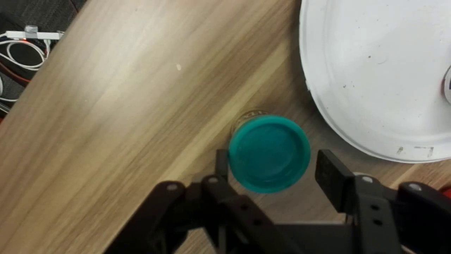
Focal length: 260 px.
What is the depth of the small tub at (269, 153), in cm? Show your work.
Physical size ~ 5.1 cm
Edges: (229, 143), (308, 165)
Size in pixels = sqrt((308 - 229)**2 + (165 - 143)**2) = 82 px
Distance from the camera = focal length * physical size / size in pixels = 260 * 5.1 / 82 = 16.2 cm
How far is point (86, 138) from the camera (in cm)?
20.3
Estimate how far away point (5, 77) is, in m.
1.17
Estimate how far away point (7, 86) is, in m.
1.18
